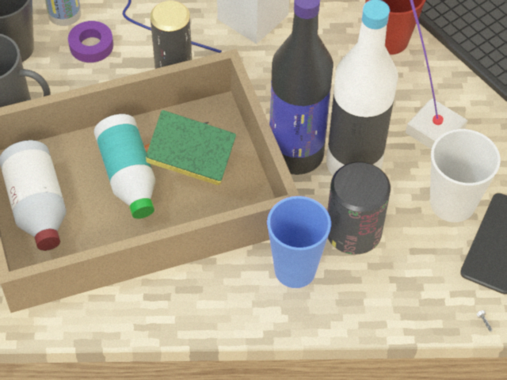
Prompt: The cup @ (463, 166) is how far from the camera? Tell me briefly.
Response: The camera is 1.52 m from the cup @ (463, 166).

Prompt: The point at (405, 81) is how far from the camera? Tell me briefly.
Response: The camera is 1.65 m from the point at (405, 81).

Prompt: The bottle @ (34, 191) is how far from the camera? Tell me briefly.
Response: The camera is 1.46 m from the bottle @ (34, 191).

